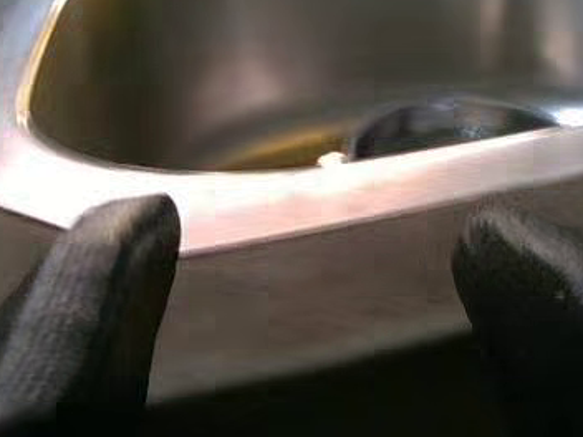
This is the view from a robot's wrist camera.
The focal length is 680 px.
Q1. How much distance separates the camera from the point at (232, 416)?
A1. Approx. 11.5 cm.

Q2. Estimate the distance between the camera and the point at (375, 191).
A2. Approx. 15.4 cm.

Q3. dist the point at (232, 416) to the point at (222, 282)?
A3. Approx. 2.7 cm.

